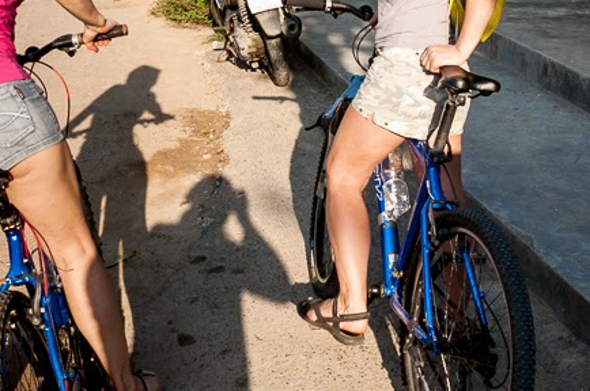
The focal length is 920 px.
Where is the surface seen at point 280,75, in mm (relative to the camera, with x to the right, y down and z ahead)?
(-102, -873, 6637)

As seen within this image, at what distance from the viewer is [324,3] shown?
349cm

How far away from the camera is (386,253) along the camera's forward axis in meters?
2.95

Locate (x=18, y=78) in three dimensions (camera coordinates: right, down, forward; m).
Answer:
(-0.72, -0.31, 2.44)

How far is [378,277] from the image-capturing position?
3938mm

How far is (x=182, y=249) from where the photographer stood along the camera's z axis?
4.29 metres

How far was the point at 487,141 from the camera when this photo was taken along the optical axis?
194 inches

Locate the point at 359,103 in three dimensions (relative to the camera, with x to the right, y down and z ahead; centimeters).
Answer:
(20, -29, 287)

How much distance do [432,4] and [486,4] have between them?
22 cm

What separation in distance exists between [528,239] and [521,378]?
1.50 metres

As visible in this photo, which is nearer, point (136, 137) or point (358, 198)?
point (358, 198)

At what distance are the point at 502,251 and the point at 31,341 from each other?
4.13 ft

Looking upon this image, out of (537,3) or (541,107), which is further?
(537,3)

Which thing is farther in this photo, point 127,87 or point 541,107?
point 127,87

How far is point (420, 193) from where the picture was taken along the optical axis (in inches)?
107

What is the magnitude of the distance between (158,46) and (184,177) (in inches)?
121

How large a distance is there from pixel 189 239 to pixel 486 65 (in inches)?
123

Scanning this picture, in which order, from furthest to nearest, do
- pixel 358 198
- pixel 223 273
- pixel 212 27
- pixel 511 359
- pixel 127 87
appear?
pixel 212 27
pixel 127 87
pixel 223 273
pixel 358 198
pixel 511 359

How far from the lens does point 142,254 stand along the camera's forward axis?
4.24 m

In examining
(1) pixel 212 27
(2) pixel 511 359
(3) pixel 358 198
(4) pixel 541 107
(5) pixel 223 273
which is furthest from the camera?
(1) pixel 212 27

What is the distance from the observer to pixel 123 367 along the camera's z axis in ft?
9.47

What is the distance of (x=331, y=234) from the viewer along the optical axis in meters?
3.12

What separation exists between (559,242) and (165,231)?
1.85 m
